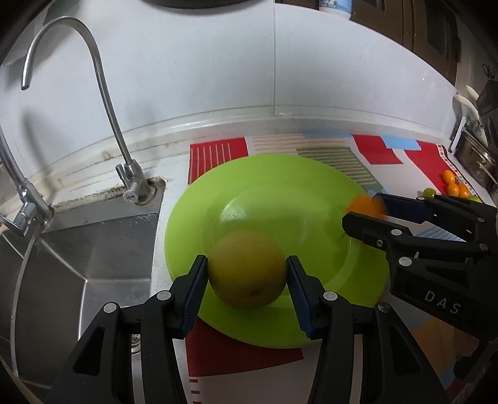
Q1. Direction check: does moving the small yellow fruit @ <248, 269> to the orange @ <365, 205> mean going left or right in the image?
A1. right

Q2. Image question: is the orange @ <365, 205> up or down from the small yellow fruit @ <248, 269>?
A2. up

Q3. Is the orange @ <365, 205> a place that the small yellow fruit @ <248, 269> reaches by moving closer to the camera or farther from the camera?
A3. farther

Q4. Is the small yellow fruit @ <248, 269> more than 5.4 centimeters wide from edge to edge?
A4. Nope

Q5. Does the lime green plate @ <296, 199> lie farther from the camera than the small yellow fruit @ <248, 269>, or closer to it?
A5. farther

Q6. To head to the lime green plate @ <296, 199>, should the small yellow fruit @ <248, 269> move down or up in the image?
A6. up

